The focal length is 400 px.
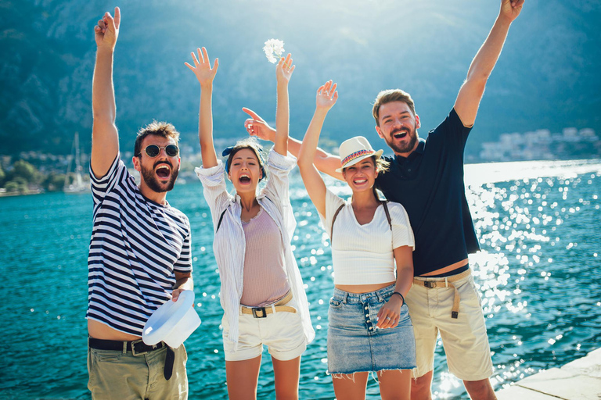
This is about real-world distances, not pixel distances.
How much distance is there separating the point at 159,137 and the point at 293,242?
27.5m

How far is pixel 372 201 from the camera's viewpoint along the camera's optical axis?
367cm

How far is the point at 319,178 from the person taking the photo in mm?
3799

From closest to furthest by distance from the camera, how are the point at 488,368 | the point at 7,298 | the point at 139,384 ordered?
the point at 139,384
the point at 488,368
the point at 7,298

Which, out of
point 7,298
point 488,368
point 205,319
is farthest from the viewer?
point 7,298

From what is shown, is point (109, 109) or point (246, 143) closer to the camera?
point (109, 109)

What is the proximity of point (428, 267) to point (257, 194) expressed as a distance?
1769 millimetres

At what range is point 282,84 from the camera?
406cm

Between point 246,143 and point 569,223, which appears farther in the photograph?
point 569,223

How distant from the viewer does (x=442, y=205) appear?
3574mm

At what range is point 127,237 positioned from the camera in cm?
297

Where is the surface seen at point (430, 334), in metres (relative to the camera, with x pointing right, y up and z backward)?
(1.21, -1.26, -3.71)

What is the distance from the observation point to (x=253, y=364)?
11.4 feet

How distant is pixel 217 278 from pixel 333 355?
17467 mm

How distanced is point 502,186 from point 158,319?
74006mm

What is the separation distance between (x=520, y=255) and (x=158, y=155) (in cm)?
2024

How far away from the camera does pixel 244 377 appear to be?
340 cm

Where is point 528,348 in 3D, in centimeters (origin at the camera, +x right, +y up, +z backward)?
(532, -348, -927)

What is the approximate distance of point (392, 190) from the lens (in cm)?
379

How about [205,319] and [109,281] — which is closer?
[109,281]

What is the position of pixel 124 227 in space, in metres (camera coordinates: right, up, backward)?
(-1.33, -0.21, -3.00)

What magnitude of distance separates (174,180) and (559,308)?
40.6ft

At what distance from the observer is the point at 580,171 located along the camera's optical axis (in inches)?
3118
